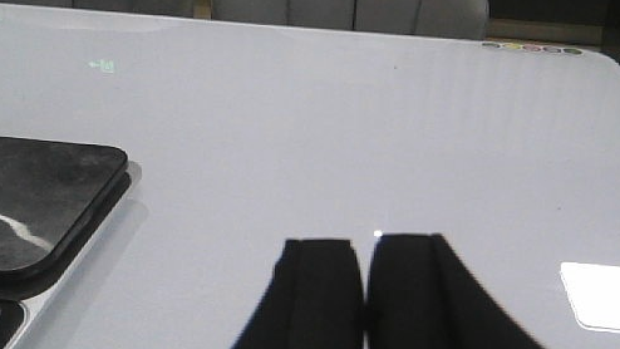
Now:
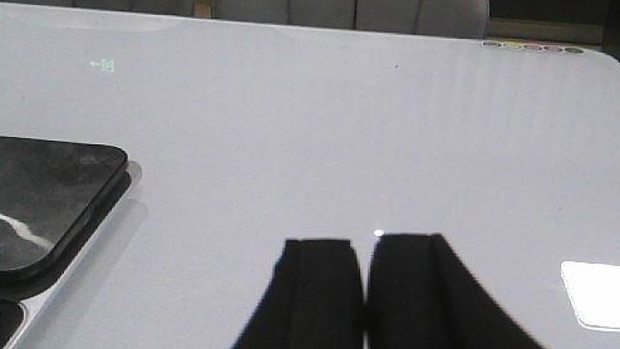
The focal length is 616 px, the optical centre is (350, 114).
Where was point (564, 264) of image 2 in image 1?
[563, 264]
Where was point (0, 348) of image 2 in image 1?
[1, 348]
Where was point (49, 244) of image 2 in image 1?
[50, 244]
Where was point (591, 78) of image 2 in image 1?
[590, 79]
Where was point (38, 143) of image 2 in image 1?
[38, 144]
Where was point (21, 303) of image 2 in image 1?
[22, 303]
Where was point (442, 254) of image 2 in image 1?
on the gripper
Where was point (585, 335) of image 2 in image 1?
[585, 336]
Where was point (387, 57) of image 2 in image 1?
[386, 57]
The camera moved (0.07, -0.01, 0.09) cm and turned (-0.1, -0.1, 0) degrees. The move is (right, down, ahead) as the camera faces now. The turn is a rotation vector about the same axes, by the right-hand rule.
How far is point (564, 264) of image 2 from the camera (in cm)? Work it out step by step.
In image 1: (563, 264)
Lens distortion: small
Corrected for the turn = (563, 264) rotated by (0.1, 0.1, 0) degrees = (564, 263)
Shift in y = 263 − 264 = -1 px, too small to triangulate
Depth ≈ 42.9 cm
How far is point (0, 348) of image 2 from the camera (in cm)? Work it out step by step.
In image 1: (1, 348)
Lens distortion: small
Corrected for the turn = (1, 348) rotated by (0.1, 0.1, 0) degrees = (3, 347)
Shift in x = 3 − 0 = 3 px, too small to triangulate
Depth ≈ 29.9 cm
